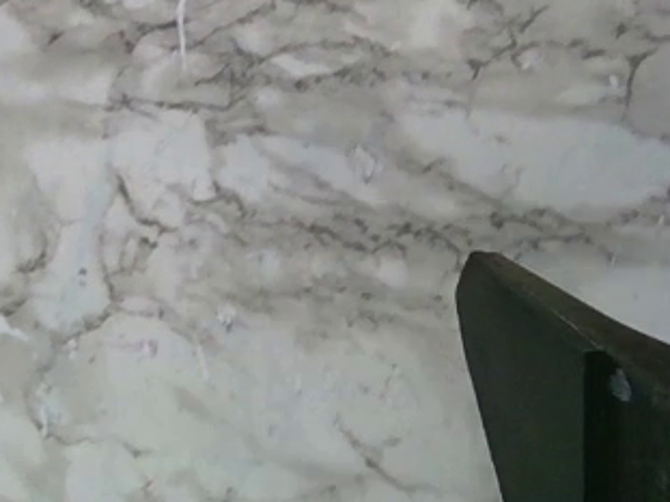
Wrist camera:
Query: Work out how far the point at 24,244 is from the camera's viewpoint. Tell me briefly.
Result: I'd estimate 0.340 m.
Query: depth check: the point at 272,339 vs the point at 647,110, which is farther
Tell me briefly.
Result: The farther one is the point at 272,339.
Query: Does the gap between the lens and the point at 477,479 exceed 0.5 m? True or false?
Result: false
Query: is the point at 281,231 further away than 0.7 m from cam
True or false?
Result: false
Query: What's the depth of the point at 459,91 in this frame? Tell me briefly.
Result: Roughly 0.267 m from the viewpoint.
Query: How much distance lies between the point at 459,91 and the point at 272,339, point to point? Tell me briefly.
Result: About 0.096 m.
